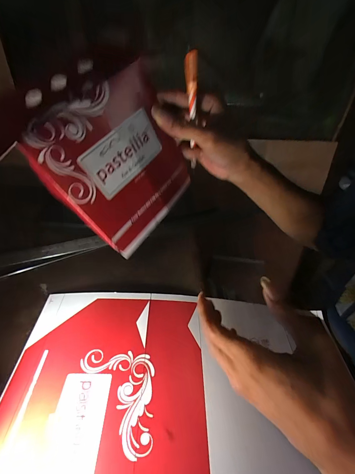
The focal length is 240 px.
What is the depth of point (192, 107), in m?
0.26
